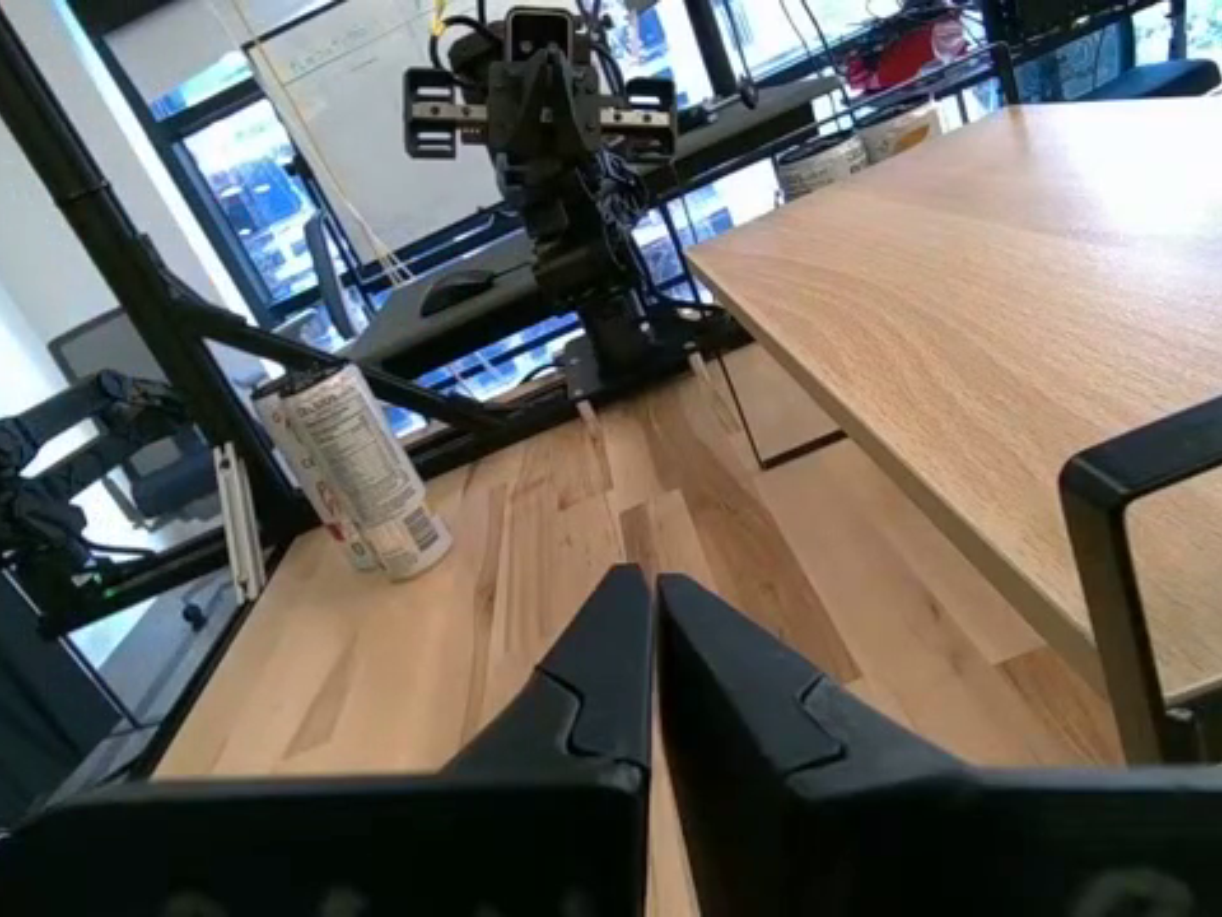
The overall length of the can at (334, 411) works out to 155 millimeters.
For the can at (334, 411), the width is 53 millimeters.
